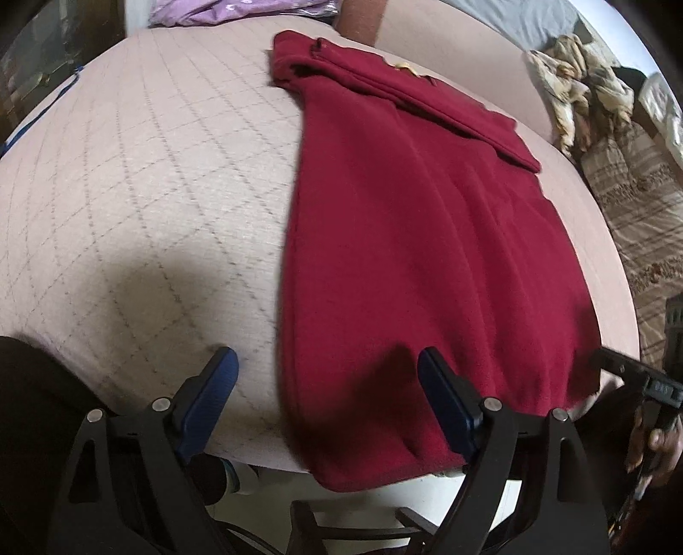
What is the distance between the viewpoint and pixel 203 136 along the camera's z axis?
15.3 centimetres

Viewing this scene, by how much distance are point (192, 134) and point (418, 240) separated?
0.17 m

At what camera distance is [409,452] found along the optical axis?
0.10 m

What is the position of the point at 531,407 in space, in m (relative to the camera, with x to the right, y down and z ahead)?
(0.126, 0.081, 0.110)

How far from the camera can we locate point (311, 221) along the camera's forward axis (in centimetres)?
13.5

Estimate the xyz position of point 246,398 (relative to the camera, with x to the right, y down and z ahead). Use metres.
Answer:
(-0.035, 0.051, 0.099)

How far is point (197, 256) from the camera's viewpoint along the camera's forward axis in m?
0.11

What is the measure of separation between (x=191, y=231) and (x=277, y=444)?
10.9cm

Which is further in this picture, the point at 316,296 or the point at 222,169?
the point at 222,169

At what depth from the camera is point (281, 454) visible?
0.315 ft

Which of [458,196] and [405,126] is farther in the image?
[405,126]

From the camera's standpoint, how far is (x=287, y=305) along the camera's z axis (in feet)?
0.38

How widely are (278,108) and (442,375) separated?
9.02 inches

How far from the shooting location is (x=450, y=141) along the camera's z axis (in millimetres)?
227

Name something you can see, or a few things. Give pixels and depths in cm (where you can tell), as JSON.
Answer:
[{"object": "dark red garment", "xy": [409, 238], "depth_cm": 14.1}, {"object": "brown cushion", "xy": [363, 16]}]

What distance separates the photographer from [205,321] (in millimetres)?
105

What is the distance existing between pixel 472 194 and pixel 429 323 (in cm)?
12.7

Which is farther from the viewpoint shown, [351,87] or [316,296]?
[351,87]
